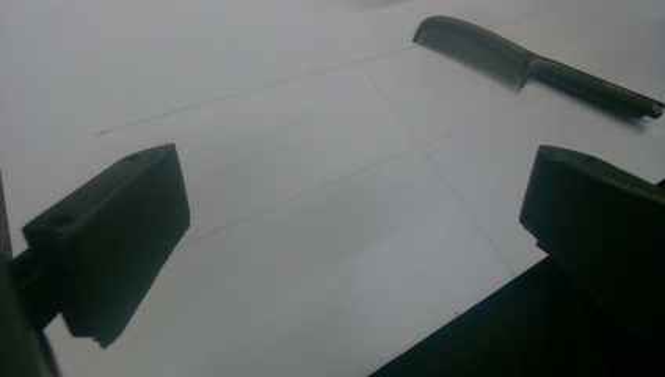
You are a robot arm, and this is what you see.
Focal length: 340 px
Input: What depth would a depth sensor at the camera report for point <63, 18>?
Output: 256 millimeters
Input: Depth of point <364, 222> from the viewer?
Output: 217 millimeters
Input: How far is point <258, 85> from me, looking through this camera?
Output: 256 millimeters
